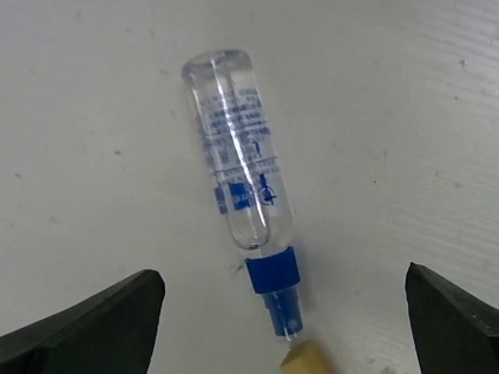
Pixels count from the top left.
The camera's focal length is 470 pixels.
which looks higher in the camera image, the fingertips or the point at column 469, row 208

The point at column 469, row 208

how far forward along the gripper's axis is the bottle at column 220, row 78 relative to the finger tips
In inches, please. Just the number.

4.1

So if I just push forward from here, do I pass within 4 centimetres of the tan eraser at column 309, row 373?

No

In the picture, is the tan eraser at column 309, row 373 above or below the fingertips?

Below

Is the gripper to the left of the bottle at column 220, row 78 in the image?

No

